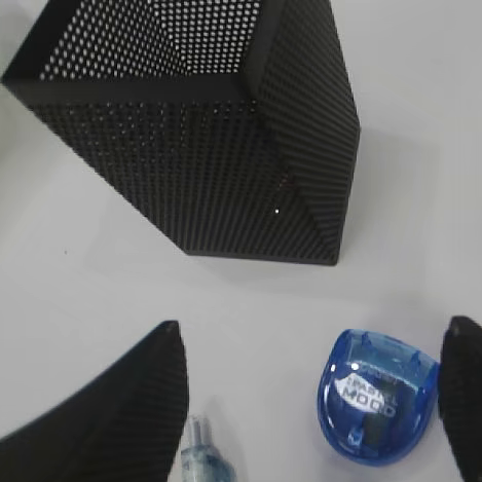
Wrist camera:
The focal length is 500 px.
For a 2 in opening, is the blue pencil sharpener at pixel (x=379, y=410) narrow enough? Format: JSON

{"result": true}

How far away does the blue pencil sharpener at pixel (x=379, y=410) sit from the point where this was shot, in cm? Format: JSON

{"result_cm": 16.3}

